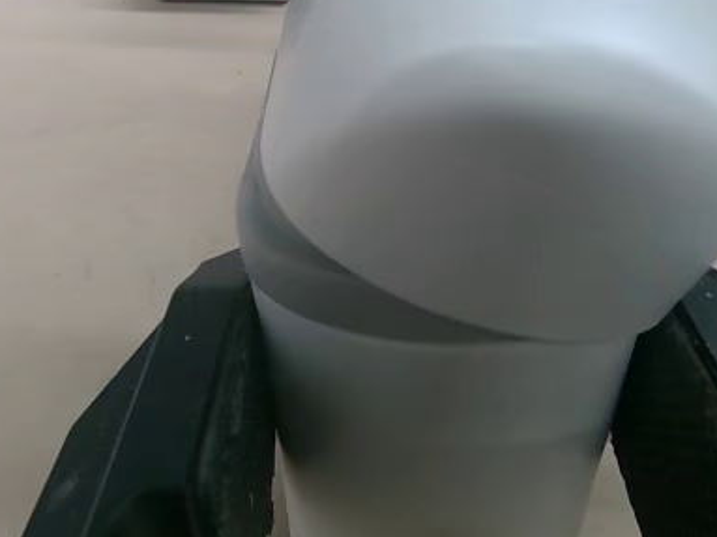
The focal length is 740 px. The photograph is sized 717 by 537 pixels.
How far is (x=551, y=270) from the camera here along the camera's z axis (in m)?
0.06

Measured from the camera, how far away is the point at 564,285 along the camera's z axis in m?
0.06

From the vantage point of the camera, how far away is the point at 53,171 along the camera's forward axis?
22.2 centimetres

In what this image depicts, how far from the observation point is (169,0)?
326mm

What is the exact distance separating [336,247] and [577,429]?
3.5 centimetres

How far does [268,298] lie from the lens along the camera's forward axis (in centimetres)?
7.2

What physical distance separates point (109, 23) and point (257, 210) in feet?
0.90

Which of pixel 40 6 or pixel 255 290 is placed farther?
pixel 40 6

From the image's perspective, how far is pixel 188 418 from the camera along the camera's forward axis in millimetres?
64

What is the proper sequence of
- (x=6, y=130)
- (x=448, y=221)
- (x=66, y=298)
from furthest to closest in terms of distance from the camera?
(x=6, y=130) → (x=66, y=298) → (x=448, y=221)

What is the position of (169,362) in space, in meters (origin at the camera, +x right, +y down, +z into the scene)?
(-0.017, 0.008, 0.069)

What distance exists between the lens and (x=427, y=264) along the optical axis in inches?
2.39

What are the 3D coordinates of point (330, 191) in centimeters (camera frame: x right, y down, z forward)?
(-0.2, -0.6, 6.0)

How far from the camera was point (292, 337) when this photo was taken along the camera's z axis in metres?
0.07

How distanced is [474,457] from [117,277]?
0.13 m

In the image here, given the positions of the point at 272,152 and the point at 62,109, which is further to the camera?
the point at 62,109

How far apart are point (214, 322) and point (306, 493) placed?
0.094 feet
